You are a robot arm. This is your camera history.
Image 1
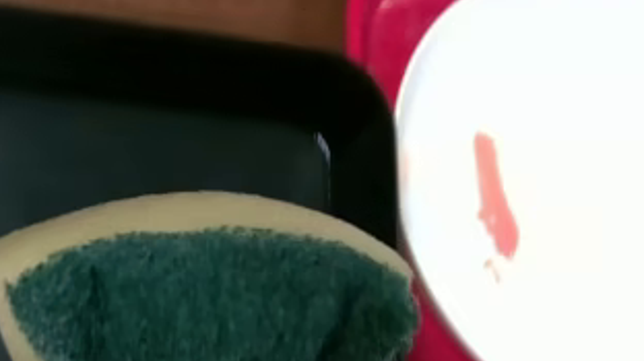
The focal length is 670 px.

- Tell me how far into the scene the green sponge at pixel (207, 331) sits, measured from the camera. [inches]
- 2.9 inches
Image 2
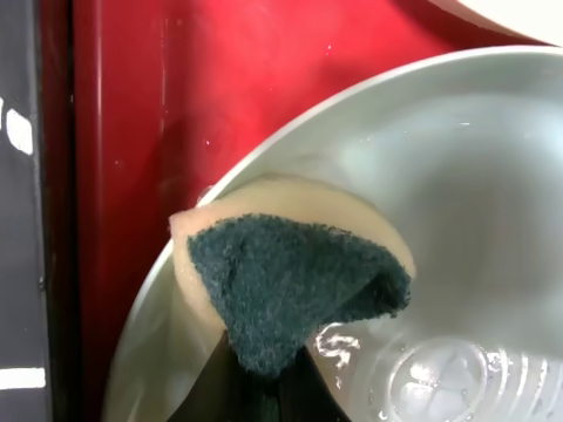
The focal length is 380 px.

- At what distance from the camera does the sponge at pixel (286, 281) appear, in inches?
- 2.9 inches
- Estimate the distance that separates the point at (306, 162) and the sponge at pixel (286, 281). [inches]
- 1.3 inches
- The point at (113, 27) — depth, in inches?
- 3.0 inches
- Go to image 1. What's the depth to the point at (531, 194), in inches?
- 11.0 inches
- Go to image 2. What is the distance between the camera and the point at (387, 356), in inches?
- 4.5 inches
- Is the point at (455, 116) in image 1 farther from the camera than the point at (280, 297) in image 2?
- Yes
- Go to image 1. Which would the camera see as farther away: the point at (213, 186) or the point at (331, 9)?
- The point at (331, 9)
